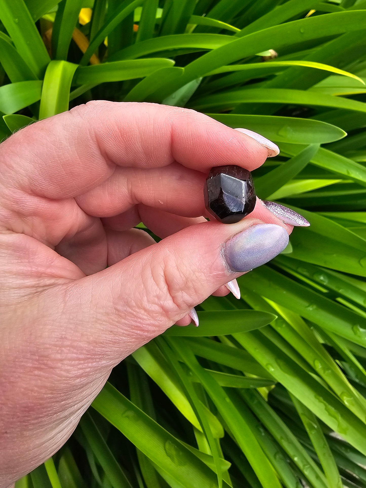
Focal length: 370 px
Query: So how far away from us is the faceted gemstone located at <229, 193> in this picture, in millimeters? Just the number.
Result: 103
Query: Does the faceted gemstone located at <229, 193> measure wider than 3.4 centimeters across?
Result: nope
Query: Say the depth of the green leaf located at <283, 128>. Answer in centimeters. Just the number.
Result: 15.6
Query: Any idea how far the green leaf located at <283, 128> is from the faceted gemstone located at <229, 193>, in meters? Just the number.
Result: 0.069
